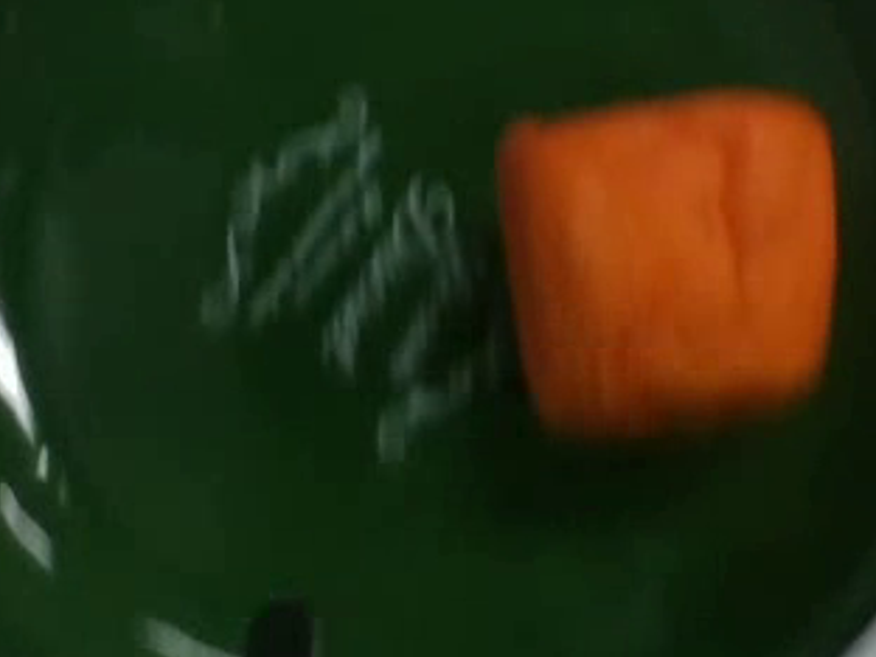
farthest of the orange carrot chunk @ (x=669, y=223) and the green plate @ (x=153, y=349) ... green plate
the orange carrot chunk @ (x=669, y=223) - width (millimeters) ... 55
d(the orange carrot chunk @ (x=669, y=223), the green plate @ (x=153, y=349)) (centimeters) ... 11.5
